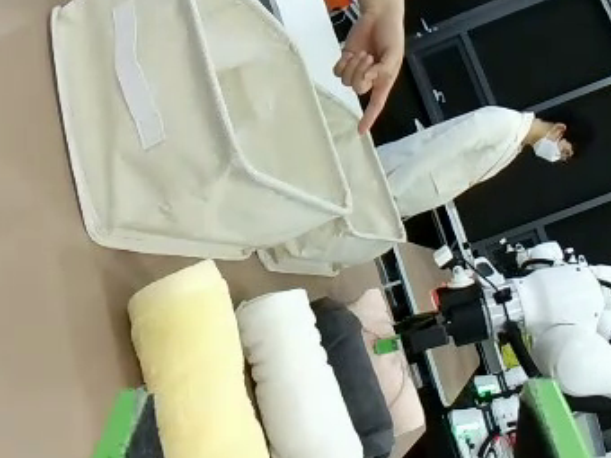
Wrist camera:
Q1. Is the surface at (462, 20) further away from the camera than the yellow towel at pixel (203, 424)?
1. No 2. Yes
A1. 2.

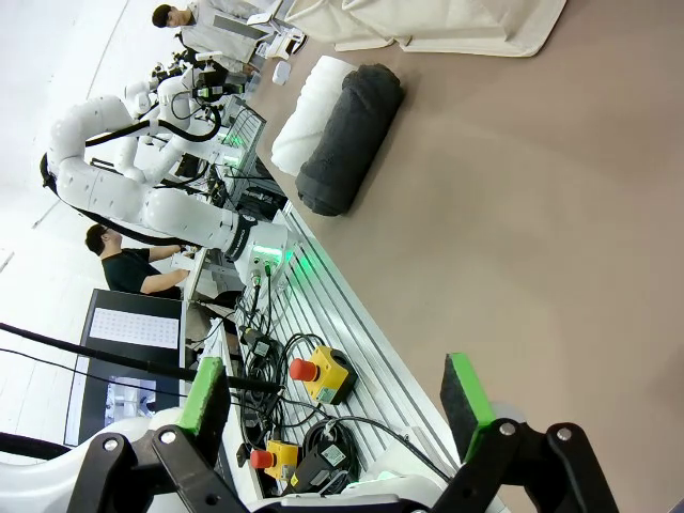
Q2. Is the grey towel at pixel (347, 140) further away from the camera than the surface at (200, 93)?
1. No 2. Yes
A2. 1.

